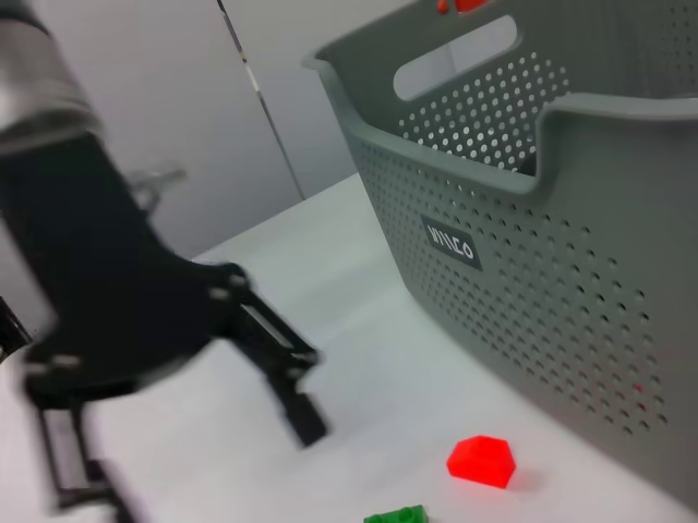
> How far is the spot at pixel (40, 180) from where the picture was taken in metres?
~0.264m
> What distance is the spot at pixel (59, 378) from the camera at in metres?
~0.269m
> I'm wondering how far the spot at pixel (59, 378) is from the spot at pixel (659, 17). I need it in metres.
~0.448m
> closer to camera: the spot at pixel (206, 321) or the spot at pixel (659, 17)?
the spot at pixel (206, 321)
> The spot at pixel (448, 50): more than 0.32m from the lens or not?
yes
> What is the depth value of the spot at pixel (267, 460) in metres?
~0.412m
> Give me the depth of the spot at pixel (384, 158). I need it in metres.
~0.374m
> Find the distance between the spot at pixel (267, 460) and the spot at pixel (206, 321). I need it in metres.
~0.151m
